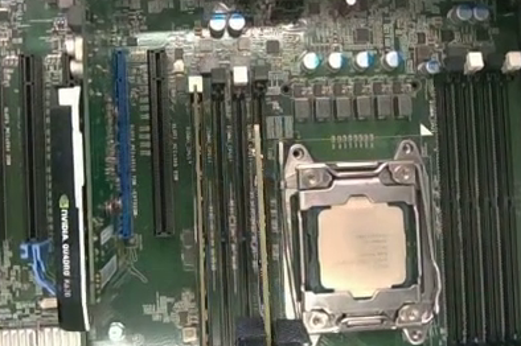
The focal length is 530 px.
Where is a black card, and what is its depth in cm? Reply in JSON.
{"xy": [72, 214], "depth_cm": 18.7}
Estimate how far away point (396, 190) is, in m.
0.258
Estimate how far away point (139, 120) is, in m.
0.259
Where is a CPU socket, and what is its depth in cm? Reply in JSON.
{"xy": [359, 244], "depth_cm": 25.5}
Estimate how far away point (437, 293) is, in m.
0.258
